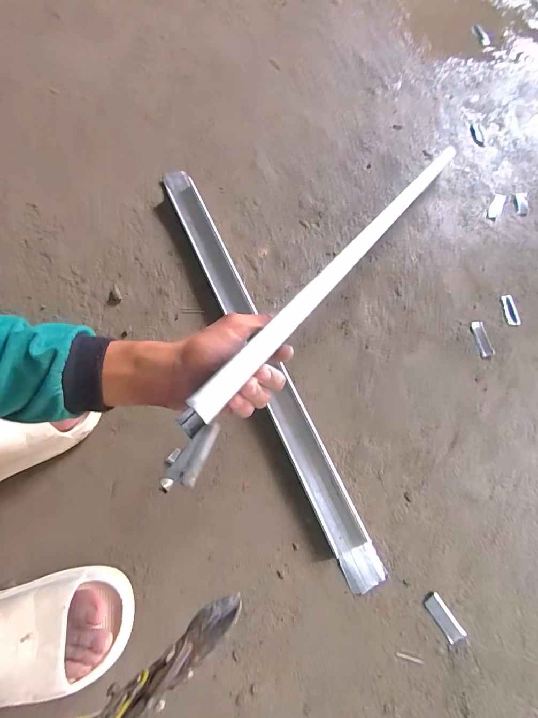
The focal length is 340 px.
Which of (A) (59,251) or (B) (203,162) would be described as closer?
(A) (59,251)

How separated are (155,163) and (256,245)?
27.2cm

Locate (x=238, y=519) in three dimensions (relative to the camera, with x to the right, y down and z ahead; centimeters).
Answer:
(-4.0, 21.2, 44.7)

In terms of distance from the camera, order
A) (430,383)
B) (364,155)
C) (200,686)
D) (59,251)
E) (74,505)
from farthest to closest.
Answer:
1. (364,155)
2. (59,251)
3. (430,383)
4. (74,505)
5. (200,686)

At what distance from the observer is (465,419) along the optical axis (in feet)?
1.586

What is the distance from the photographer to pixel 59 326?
26.7 cm

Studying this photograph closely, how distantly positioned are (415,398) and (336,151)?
476 mm

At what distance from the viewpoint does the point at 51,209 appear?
60.8 cm

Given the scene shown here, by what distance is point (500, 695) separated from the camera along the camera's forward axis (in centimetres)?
38.2

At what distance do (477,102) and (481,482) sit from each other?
72.2cm

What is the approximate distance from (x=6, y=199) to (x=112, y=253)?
0.781 feet

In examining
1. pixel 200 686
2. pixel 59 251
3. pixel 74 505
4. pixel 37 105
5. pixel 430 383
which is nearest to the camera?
pixel 200 686

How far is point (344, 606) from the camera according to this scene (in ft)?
1.356

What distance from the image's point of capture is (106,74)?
0.731 metres

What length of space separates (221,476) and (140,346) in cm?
26.3

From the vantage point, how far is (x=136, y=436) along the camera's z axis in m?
0.474

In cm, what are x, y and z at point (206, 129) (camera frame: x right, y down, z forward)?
(-12.6, -45.9, 67.9)

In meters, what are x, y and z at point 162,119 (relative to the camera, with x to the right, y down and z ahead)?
(-0.215, -0.486, 0.685)

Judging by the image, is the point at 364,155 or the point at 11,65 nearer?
the point at 364,155

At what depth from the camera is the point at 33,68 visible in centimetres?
73.9

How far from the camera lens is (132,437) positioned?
47.4 cm

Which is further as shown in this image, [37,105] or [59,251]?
[37,105]

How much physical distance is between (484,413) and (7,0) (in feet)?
4.716
